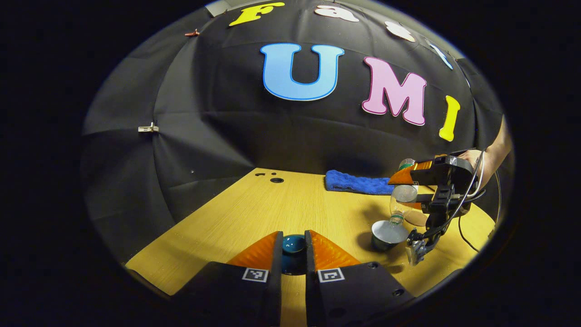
What's the camera's distance to the spot at (172, 155)?
Answer:
47.7 centimetres
How far does the spot at (274, 235) lie from the point of view of this shot?
Answer:
12.3 centimetres
Please determine how far apart the spot at (274, 235) and the spot at (172, 155) are.
Answer:
62.9 centimetres
Looking at this photo, what's the depth of the spot at (212, 145)?
Answer:
59.0 centimetres
I'm checking: the spot at (399, 133) further than 30 centimetres from the camera? Answer yes or no.
Answer:
yes
Tell me how far into the scene the spot at (338, 184) sits, measured from the camera.
Answer:
51.2 centimetres
The spot at (399, 133) is how far from the spot at (338, 184)?
Answer:
40.1 centimetres
